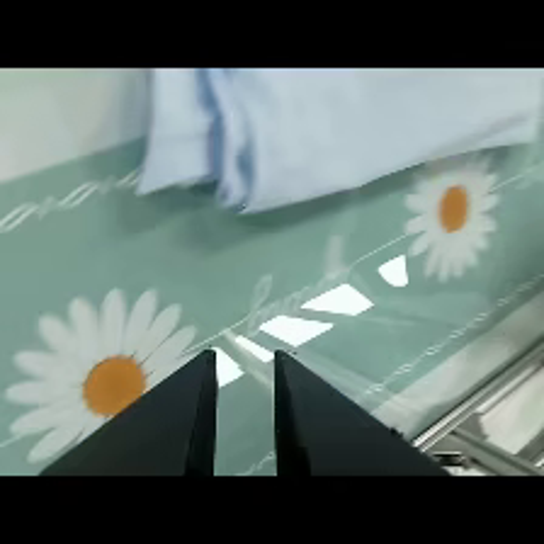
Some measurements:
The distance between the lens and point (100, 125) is 303 mm.
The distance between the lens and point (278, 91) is 362 mm.
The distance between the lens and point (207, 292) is 360 mm.
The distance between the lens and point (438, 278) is 483 mm.
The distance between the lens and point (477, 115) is 473 mm.
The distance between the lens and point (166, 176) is 330 mm.
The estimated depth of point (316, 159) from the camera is 390 mm.
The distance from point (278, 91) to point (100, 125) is 117 mm.
